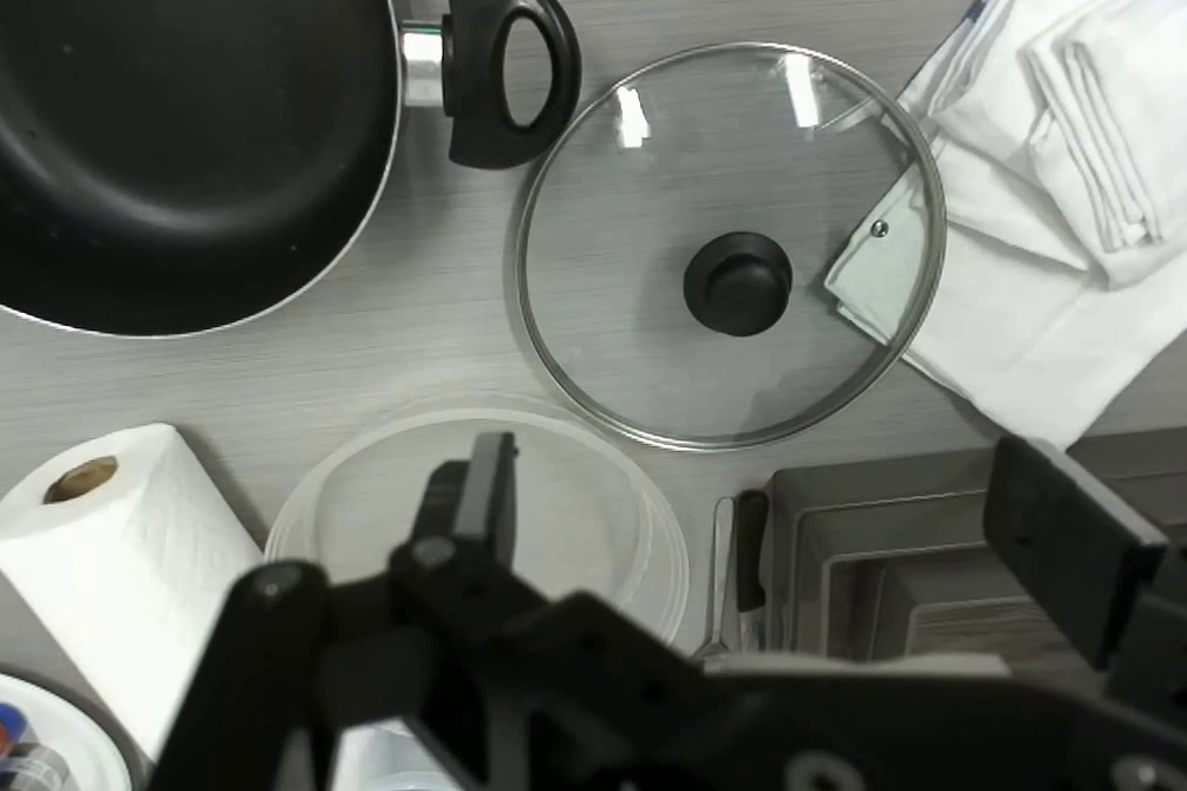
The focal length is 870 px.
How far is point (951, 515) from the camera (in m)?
0.534
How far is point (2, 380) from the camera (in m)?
0.514
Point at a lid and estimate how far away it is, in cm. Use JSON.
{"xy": [737, 249], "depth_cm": 45.9}
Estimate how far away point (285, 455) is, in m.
0.547
